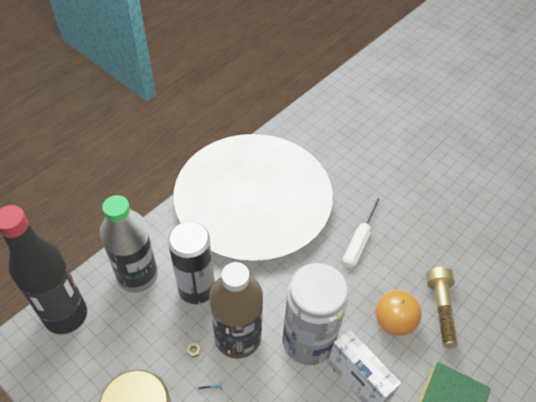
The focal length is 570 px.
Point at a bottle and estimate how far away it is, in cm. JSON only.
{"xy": [42, 275], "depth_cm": 65.3}
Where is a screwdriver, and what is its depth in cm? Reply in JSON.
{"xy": [358, 242], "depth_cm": 84.2}
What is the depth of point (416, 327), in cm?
75.2
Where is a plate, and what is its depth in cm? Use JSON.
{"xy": [255, 196], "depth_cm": 90.9}
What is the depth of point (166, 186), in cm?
169.9
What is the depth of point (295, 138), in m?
0.993
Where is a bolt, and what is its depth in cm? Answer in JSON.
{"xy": [444, 303], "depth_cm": 77.5}
